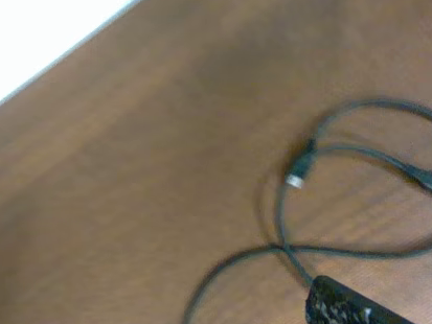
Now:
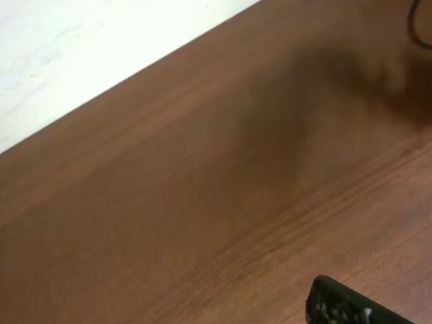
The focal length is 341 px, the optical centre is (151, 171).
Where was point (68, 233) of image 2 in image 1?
[57, 231]
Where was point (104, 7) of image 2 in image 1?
out of view
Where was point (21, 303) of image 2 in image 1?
[7, 322]
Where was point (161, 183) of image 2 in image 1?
[173, 159]
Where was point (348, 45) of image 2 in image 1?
out of view
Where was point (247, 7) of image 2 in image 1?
out of view
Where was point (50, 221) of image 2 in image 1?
[34, 214]
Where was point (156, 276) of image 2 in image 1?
[172, 290]
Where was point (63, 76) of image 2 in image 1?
[28, 15]
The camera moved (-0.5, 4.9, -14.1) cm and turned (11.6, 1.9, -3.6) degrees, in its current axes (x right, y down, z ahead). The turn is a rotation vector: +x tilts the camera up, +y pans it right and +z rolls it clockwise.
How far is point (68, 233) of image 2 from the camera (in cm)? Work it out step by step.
Match in image 1: (57, 231)
Lens distortion: small
With the camera's turn undone = (57, 231) rotated by (-11.6, -1.9, 3.6) degrees = (33, 300)
Shift in y = 300 - 233 = 67 px
Pixels from centre = 300 - 171 = 129 px
Depth = (focal length * move down - pixels from centre * move ahead) / shift = (341 * 4.9 - 129 * (-14.1)) / 67 = (1670.9 - (-1818.9)) / 67 = 3489.8 / 67 = 52.1 cm
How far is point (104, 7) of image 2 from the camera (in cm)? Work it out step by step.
Match in image 1: out of view, so can't triangulate
Estimated depth: about 54.2 cm
